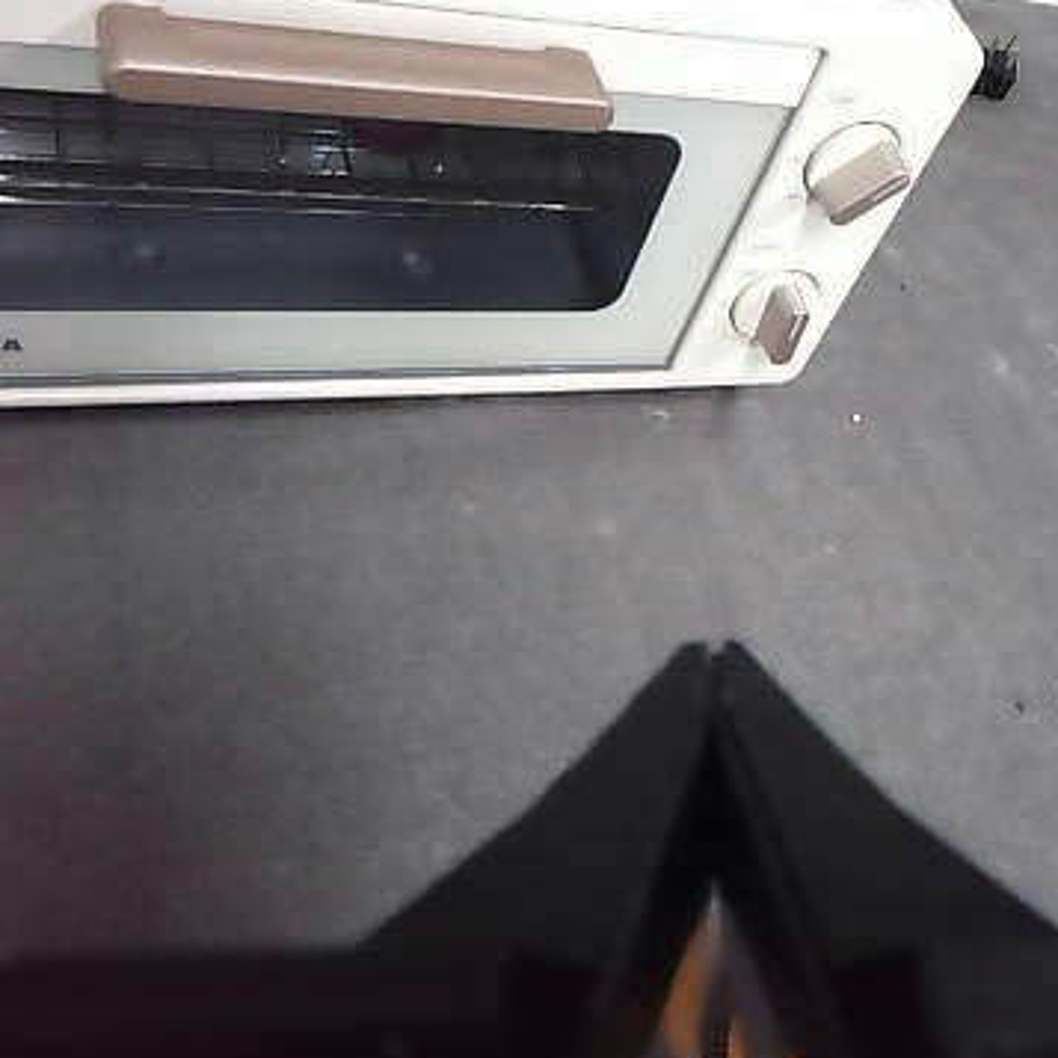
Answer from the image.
Question: Estimate the distance from the camera to the handle. [metres] Answer in JSON.
Answer: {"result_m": 0.331}

